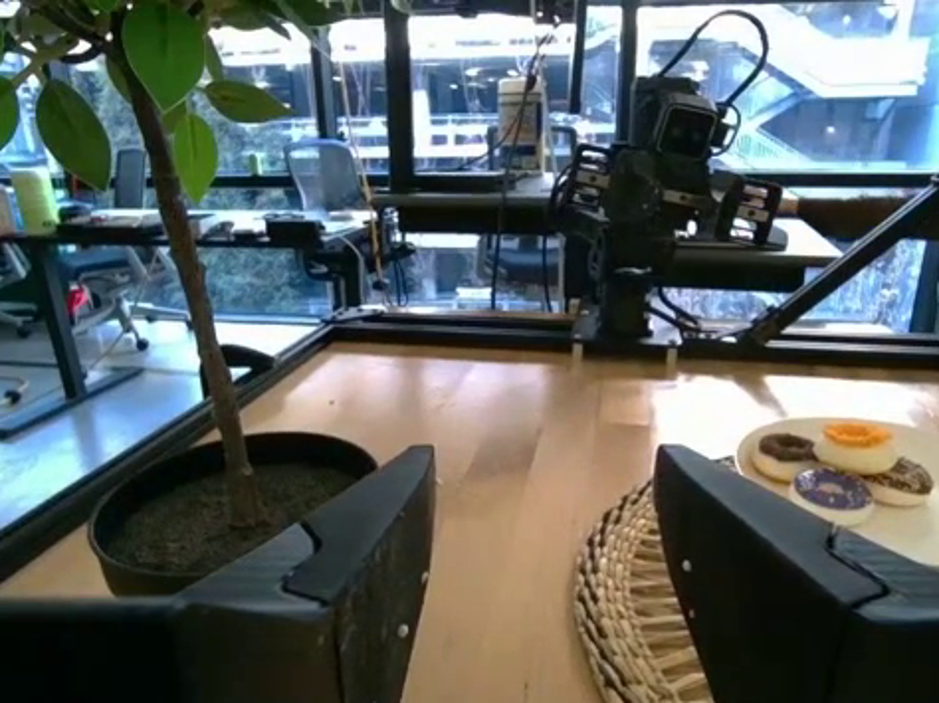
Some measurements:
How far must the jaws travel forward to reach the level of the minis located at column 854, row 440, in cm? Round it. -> 29 cm
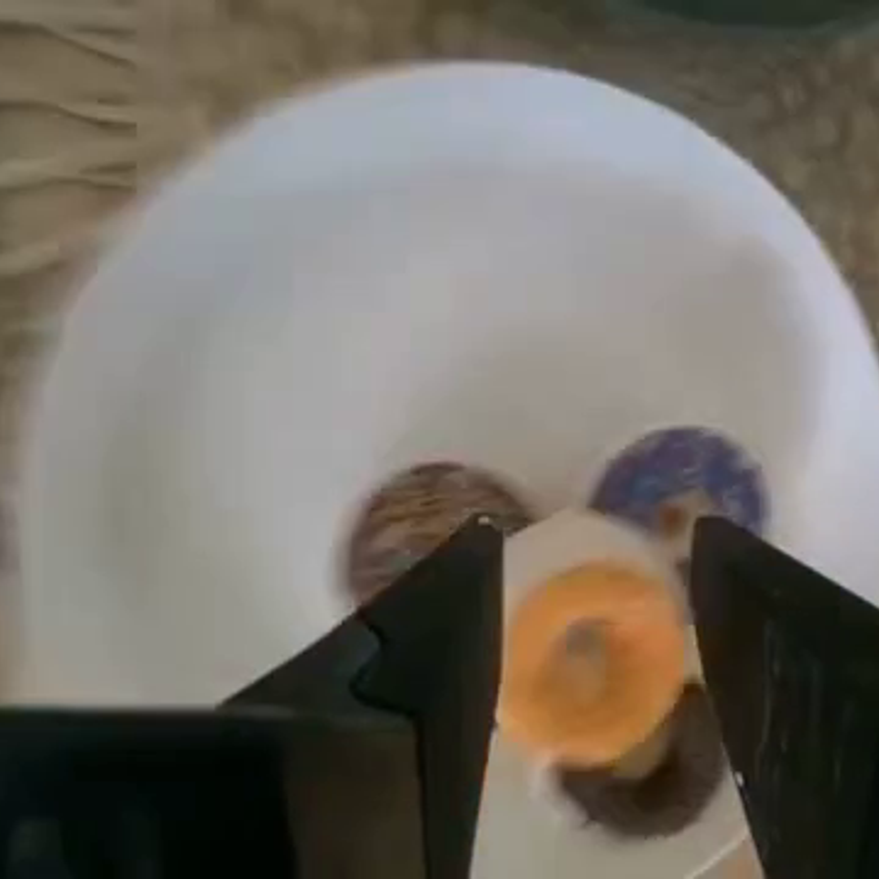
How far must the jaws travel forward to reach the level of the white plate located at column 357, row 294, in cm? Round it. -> 8 cm
